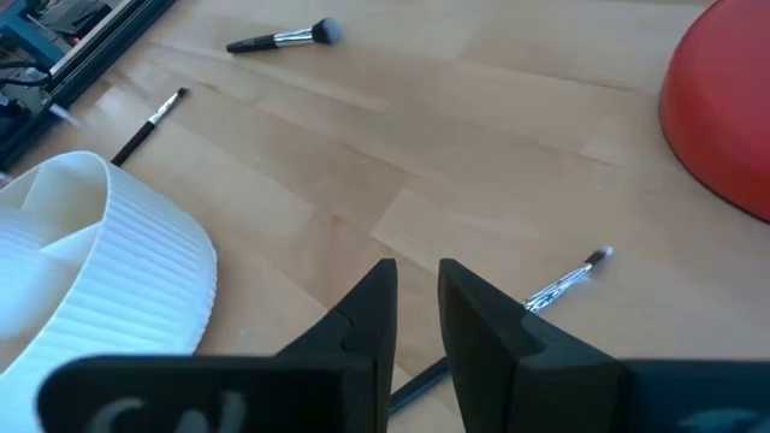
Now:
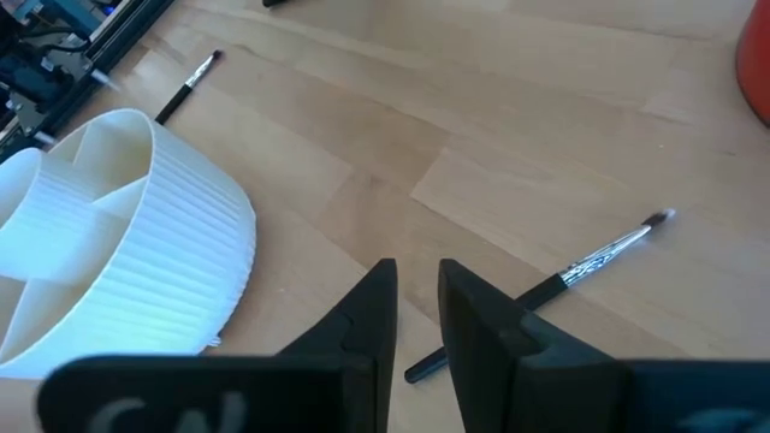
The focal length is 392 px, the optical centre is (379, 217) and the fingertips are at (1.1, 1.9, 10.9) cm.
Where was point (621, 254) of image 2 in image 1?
[566, 291]
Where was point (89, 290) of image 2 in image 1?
[41, 332]
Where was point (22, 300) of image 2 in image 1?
out of view
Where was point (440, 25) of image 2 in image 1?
[399, 71]
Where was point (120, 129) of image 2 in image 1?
[74, 172]
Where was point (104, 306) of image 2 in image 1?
[57, 347]
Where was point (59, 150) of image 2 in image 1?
[7, 194]
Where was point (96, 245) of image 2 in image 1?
[44, 294]
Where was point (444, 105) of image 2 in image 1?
[402, 146]
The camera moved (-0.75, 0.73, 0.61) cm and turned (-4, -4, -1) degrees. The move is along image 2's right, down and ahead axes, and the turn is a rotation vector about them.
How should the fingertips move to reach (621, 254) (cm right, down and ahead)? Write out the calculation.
Match in image 1: (566, 291)
Lens distortion: small
Corrected for the turn = (566, 291) rotated by (4, 4, 1) degrees = (597, 269)
Shift in x = 597 − 621 = -24 px
Pixels from centre = 597 − 379 = 218 px
Depth = (focal length × move right − pixels from centre × move ahead) / shift = (392 × (-0.75) − 218 × 0.61) / (-24) = (-294 − 132.98) / (-24) = -426.98 / (-24) = 17.8 cm
Right of the camera = (x − centre x) × depth / focal length = (621 − 379) × 17.8 / 392 = 11.0 cm
Down from the camera = (y − centre y) × depth / focal length = (254 − 217) × 17.8 / 392 = 1.7 cm
From the fingertips = (right, down, depth) − fingertips = (11.0, 1.7, 17.8) − (1.1, 1.9, 10.9) = (9.9, -0.2, 6.9) cm
Between the fingers? no
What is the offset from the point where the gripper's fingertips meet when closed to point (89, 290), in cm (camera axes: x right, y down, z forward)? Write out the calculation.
Match in image 1: (41, 332)
Lens distortion: small, but the point shifts too little to triangulate reliably
Depth by eye ≈ 17.4 cm
Right of the camera = (x − centre x) × depth / focal length = (89 − 379) × 17.4 / 392 = -12.9 cm
Down from the camera = (y − centre y) × depth / focal length = (290 − 217) × 17.4 / 392 = 3.2 cm
From the fingertips = (right, down, depth) − fingertips = (-12.9, 3.2, 17.4) − (1.1, 1.9, 10.9) = (-14.0, 1.3, 6.5) cm
Between the fingers? no
